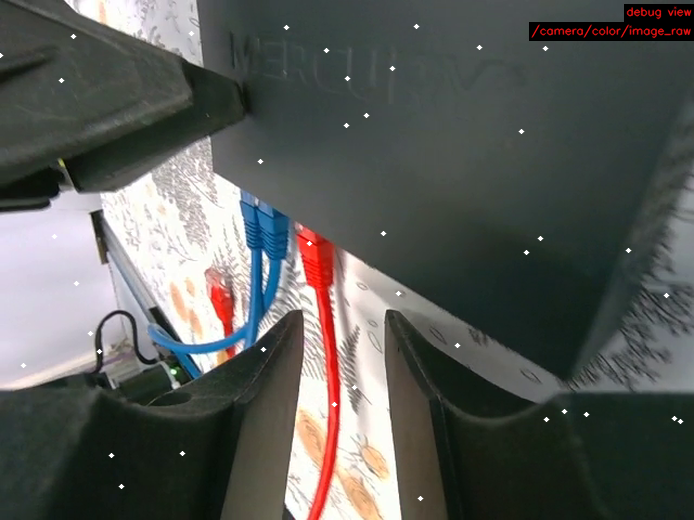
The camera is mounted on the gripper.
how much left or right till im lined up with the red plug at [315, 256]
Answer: Left by 0.4 inches.
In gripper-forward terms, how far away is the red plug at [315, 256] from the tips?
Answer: 1.0 inches.
